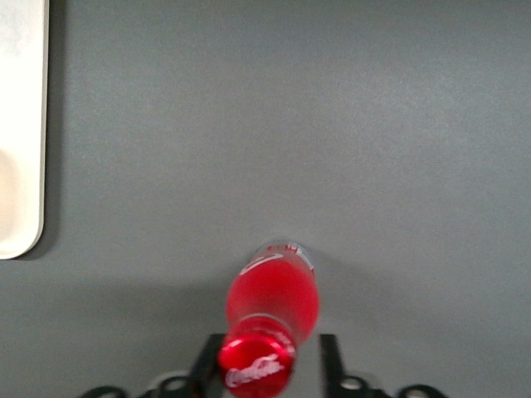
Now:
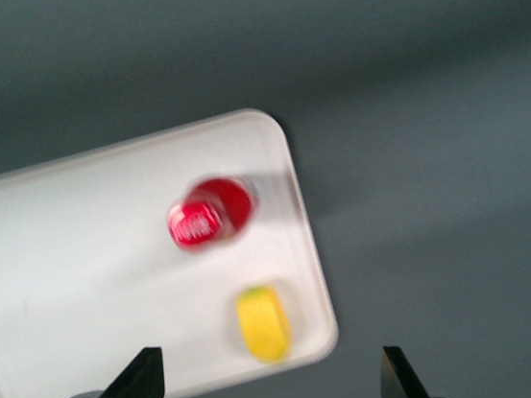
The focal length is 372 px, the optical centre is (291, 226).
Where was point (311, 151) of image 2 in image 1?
[82, 12]
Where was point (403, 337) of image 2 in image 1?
[124, 281]
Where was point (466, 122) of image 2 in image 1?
[275, 38]
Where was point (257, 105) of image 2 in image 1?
out of view
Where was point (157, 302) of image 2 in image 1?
out of view
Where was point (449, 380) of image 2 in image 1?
[167, 361]
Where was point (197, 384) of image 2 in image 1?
out of view
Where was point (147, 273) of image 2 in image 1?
out of view
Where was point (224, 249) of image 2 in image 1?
out of view
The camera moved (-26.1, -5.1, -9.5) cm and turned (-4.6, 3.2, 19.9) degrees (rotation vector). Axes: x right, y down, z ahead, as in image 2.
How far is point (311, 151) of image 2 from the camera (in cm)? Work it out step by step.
Same point in image 1: (82, 12)
Lens distortion: small
Corrected for the turn = (82, 12) rotated by (4.6, -3.2, -19.9) degrees = (-28, 58)
Shift in x = -28 - 311 = -339 px
Pixels from centre = -28 - 291 = -319 px
Depth = (focal length * move right - pixels from centre * move ahead) / shift = (372 * (-26.1) - (-319) * (-9.5)) / (-339) = (-9709.2 - 3030.5) / (-339) = -12739.7 / (-339) = 37.6 cm
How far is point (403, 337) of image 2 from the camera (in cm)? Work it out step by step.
Same point in image 1: (124, 281)
Lens distortion: small
Corrected for the turn = (124, 281) rotated by (4.6, -3.2, -19.9) degrees = (126, 310)
Shift in x = 126 - 403 = -277 px
Pixels from centre = 126 - 291 = -165 px
Depth = (focal length * move right - pixels from centre * move ahead) / shift = (372 * (-26.1) - (-165) * (-9.5)) / (-277) = (-9709.2 - 1567.5) / (-277) = -11276.7 / (-277) = 40.7 cm
